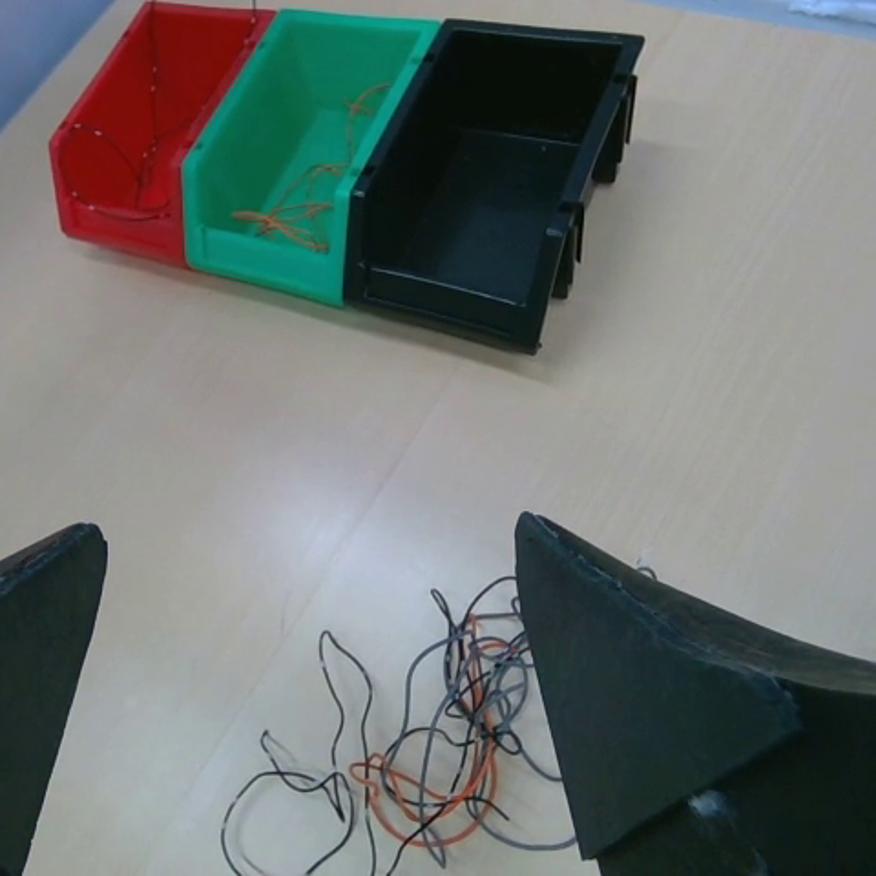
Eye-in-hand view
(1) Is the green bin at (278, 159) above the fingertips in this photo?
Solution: Yes.
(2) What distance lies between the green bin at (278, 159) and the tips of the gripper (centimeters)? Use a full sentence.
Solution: The green bin at (278, 159) is located 42.6 centimeters from the end effector's fingertips.
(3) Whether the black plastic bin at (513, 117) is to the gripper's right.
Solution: Yes
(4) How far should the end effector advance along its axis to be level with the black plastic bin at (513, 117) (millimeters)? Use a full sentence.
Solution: The approach-axis offset between the TCP and the black plastic bin at (513, 117) is 386 millimeters.
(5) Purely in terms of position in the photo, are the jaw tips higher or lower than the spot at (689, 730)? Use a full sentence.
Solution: The jaw tips are higher in the photo.
